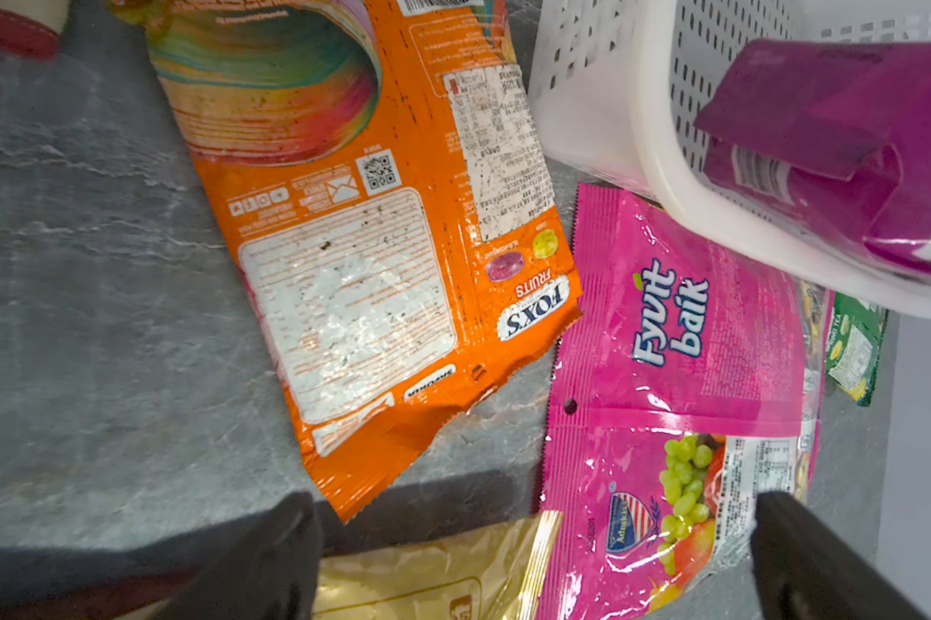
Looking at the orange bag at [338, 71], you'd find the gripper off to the right in this shot.
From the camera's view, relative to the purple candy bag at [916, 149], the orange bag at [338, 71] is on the left.
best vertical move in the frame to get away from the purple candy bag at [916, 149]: down
